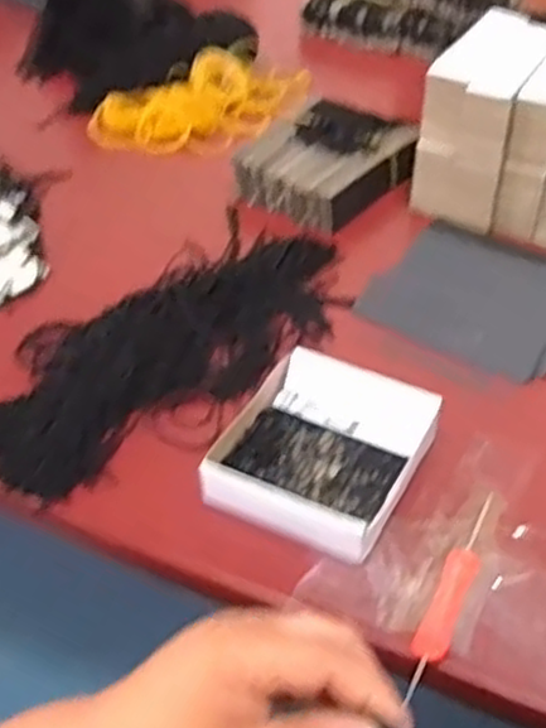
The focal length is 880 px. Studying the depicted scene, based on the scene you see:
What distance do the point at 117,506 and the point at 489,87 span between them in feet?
1.24

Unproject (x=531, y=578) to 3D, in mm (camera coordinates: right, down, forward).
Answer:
(130, 108, 427)

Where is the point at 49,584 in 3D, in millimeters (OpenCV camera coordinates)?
(-394, 392, 1563)

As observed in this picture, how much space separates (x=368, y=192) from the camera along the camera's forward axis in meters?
0.70

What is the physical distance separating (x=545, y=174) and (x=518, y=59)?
8.6 cm

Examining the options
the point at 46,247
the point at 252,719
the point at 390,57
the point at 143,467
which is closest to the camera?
the point at 252,719

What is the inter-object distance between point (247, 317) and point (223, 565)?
189mm

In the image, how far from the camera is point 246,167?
677 millimetres

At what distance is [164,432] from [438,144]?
30.5 centimetres

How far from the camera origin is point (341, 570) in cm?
43.6

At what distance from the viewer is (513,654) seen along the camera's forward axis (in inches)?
15.72

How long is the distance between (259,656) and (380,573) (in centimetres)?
11.8

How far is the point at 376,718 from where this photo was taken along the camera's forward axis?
0.33 meters

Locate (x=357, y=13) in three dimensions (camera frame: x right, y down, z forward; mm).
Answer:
(85, -347, 897)

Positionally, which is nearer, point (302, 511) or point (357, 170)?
point (302, 511)

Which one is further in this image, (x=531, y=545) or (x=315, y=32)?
(x=315, y=32)

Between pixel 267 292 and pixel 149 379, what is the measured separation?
0.11 m

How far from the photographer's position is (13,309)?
602 millimetres

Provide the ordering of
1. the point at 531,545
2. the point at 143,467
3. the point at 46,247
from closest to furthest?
the point at 531,545 → the point at 143,467 → the point at 46,247

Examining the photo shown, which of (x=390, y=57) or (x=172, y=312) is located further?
(x=390, y=57)

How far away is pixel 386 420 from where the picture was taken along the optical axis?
495 millimetres

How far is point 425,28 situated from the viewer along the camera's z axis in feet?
2.91

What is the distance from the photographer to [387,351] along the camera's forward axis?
0.57 meters
